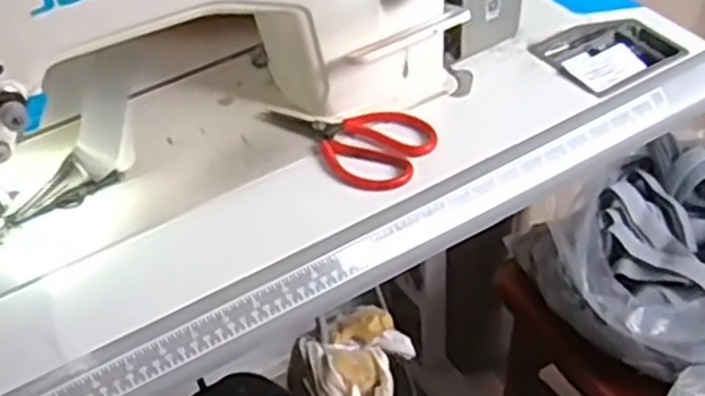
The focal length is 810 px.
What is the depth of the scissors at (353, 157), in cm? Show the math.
Opposite edges: (273, 121), (431, 125)
Actual size across the line of sight ≈ 13.8 cm
Size in pixels = √((431 - 273)² + (125 - 121)²) = 158 px
Depth = focal length × actual size / size in pixels = 810 × 13.8 / 158 = 70.7 cm
